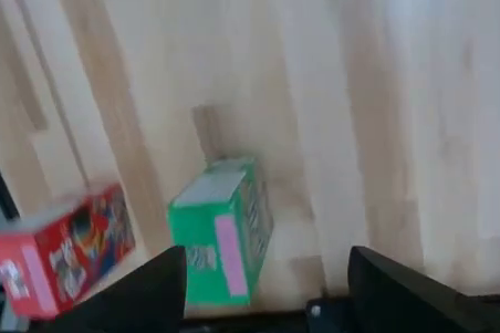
the green cereal box at 221,225 distance from fingertips ... 10.6 cm
